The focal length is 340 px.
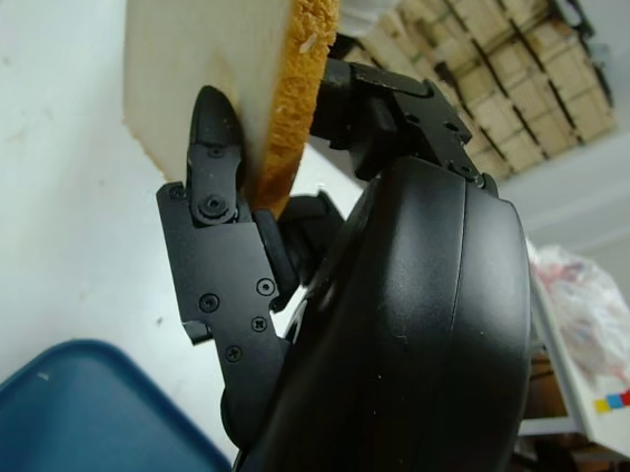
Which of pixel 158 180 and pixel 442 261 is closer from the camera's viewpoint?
pixel 442 261

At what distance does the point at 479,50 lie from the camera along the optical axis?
255.3 centimetres

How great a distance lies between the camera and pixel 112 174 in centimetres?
27.0

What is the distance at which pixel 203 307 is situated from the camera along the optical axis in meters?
0.07

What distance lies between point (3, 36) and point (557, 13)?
3129 millimetres

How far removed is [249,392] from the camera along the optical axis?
0.209 ft

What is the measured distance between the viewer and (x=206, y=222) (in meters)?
0.08

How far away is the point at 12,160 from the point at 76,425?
182 mm

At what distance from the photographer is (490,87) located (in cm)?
266.8

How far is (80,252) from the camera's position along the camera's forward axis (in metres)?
0.23

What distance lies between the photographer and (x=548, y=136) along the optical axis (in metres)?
2.76

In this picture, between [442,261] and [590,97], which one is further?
[590,97]

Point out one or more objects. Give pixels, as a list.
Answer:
- toast (229,56)

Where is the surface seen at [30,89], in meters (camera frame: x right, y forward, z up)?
(-0.224, 0.247, 0.115)

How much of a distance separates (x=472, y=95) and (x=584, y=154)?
1023 millimetres

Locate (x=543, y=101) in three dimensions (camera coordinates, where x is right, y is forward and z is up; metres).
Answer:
(1.727, 2.632, 1.015)

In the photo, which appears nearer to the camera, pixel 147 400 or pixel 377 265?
pixel 377 265

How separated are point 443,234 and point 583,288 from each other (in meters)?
1.58
